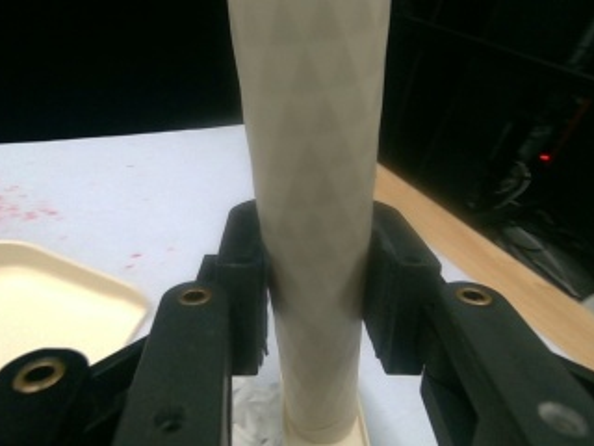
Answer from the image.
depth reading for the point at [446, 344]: 68 mm
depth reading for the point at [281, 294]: 91 mm
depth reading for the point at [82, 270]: 233 mm
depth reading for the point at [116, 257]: 270 mm
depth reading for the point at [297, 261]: 82 mm
